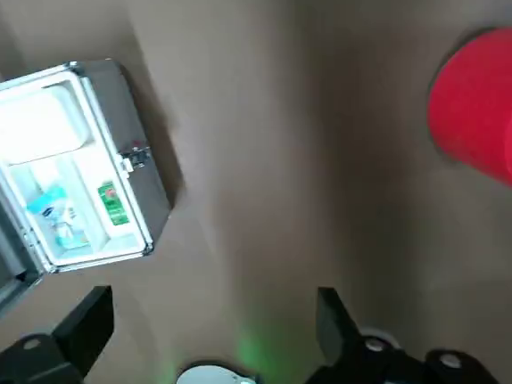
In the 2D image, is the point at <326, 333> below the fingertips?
Yes.
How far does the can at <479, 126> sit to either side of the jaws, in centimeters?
27.2 centimeters right.
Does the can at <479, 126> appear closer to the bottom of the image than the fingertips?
No.
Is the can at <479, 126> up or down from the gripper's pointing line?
Up.
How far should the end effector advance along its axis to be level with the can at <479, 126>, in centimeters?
About 23.7 centimeters.
